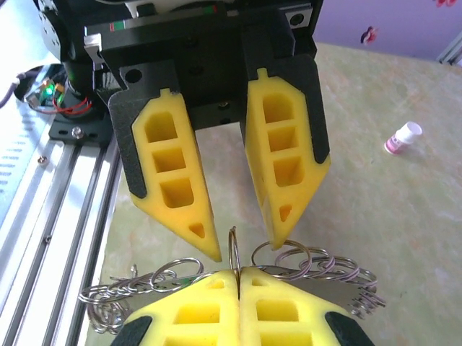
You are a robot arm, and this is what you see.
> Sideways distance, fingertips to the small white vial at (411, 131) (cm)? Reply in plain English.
To be in line with the small white vial at (411, 131), the fingertips should slide 25.9 centimetres to the right.
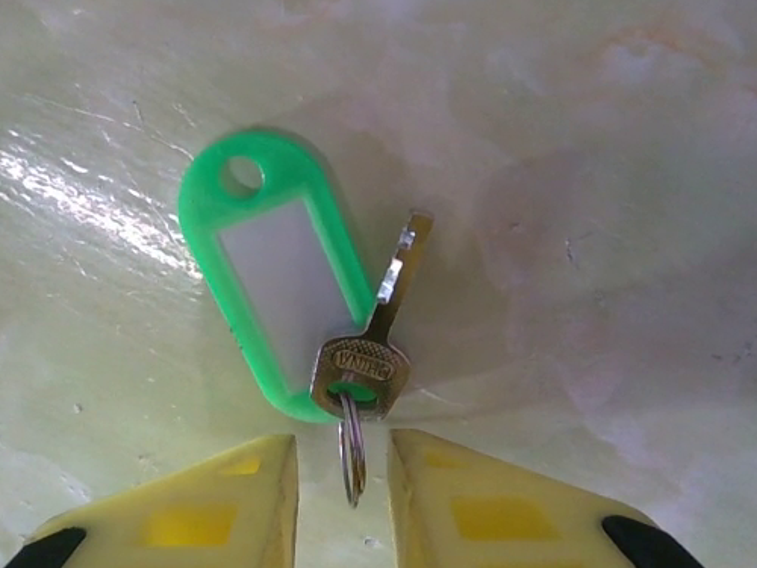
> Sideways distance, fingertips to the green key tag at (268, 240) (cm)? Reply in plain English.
To be in line with the green key tag at (268, 240), the fingertips should slide 1.1 centimetres to the left.
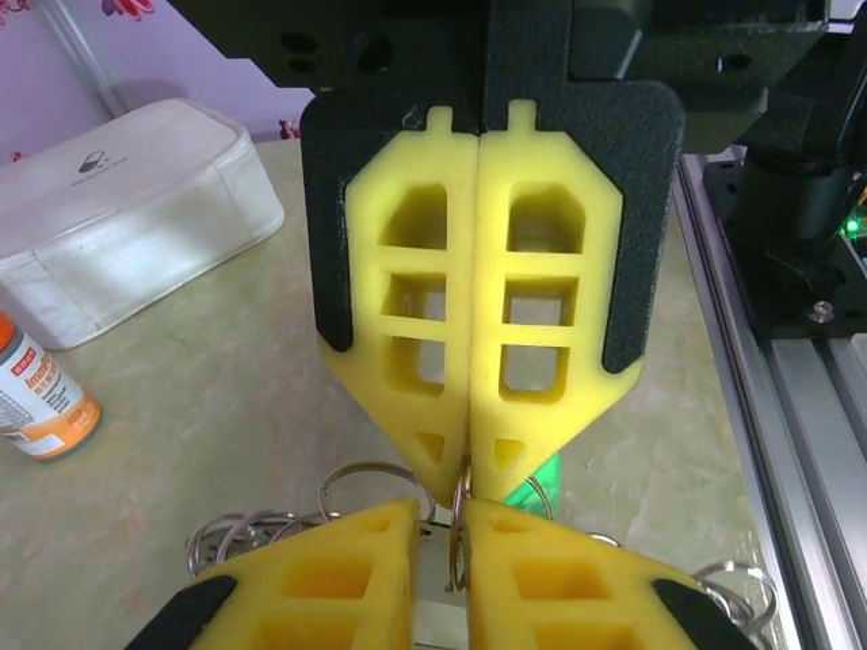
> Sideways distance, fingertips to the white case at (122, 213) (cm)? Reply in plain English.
To be in line with the white case at (122, 213), the fingertips should slide 26.3 centimetres to the left.
